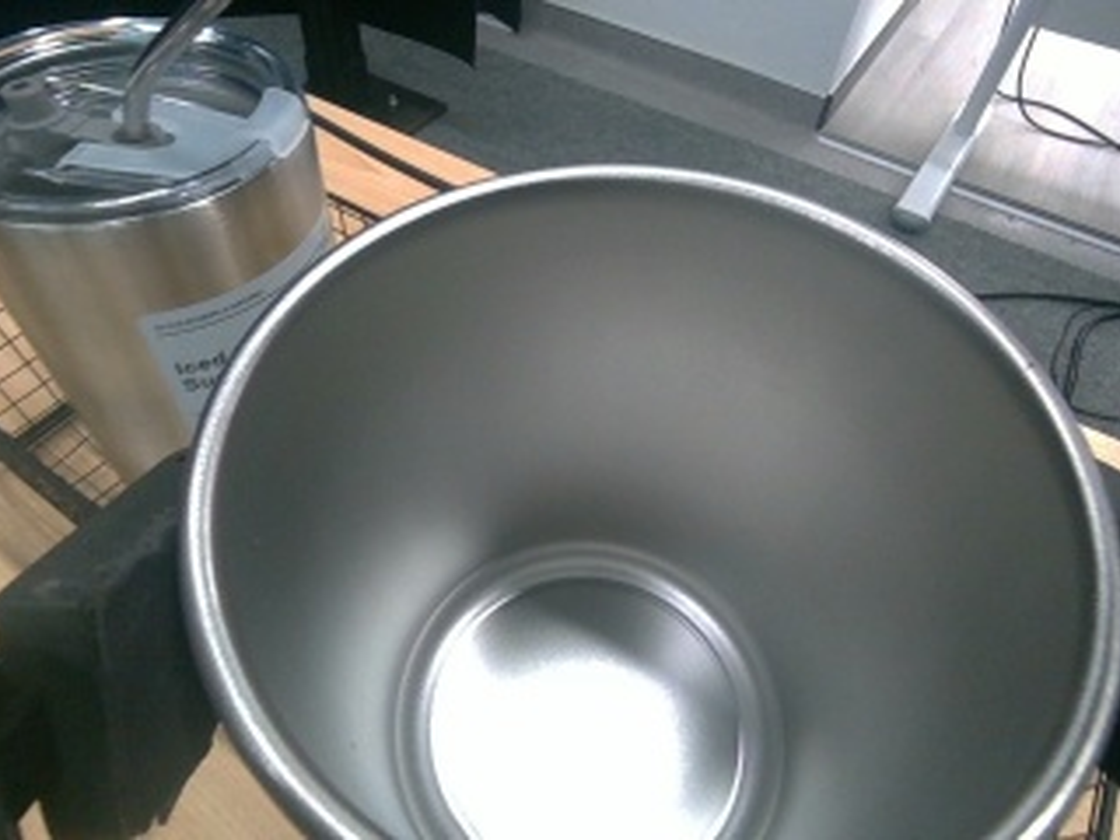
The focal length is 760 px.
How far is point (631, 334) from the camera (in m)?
0.10
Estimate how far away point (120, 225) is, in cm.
16.3
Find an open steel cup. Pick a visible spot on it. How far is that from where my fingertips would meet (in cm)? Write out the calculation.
Where the fingertips would meet: at (612, 463), depth ≈ 11.2 cm
Open steel cup: at (652, 526), depth ≈ 11.0 cm
Forward = object depth - fingertip depth = 11.0 - 11.2 = -0.2 cm
Right of the fingertips ≈ 0.6 cm
Down from the fingertips ≈ 0.9 cm
Straight-line distance = sqrt(forward^2 + right^2 + down^2) = sqrt((-0.2)^2 + 0.6^2 + 0.9^2) = 1.1 cm
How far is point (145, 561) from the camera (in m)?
0.06
